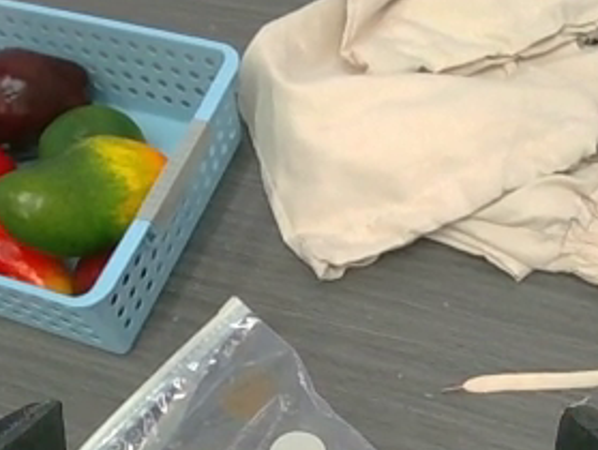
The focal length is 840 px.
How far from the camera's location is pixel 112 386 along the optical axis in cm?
52.9

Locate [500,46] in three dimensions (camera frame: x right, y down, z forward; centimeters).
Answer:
(14.2, -12.4, 60.5)

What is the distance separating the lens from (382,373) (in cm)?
51.0

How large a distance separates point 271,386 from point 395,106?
0.710 feet

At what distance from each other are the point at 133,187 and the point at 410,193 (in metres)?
0.172

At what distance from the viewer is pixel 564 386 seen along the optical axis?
488 mm

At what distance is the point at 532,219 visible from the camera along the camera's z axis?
1.696 feet

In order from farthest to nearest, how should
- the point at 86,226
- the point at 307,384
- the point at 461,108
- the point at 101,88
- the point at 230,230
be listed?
1. the point at 101,88
2. the point at 230,230
3. the point at 461,108
4. the point at 86,226
5. the point at 307,384

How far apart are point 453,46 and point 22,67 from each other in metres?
0.302

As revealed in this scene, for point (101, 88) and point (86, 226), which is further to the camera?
point (101, 88)

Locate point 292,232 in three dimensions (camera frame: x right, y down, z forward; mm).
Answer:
(-4, 6, 569)

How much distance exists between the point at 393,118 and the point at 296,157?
0.226 ft

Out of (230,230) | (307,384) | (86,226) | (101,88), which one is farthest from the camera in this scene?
(101,88)

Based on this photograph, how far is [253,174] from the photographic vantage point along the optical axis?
2.012 ft

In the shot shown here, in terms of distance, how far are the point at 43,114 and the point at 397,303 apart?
0.281 metres

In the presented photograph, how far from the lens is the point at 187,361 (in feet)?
1.483

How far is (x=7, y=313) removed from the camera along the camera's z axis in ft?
1.833

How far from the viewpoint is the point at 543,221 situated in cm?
51.6

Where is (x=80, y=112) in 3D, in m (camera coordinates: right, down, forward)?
(-0.148, -0.075, 0.587)

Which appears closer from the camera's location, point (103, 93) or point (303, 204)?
point (303, 204)

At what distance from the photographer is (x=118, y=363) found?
1.770ft

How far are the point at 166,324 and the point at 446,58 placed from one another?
10.50 inches

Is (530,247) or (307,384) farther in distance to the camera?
(530,247)
